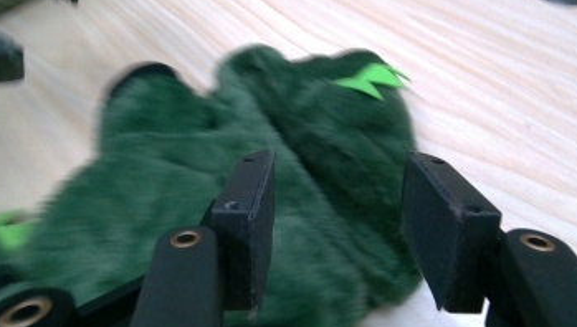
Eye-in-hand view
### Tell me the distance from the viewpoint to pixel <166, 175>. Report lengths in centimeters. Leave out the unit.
14.1

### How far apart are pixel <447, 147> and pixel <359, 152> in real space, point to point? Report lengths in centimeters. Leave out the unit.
6.7

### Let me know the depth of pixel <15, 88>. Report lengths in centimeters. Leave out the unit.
24.2

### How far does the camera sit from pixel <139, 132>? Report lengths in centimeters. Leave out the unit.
16.5

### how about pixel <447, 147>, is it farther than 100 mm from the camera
Yes.

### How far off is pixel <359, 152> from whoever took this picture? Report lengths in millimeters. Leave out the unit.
147

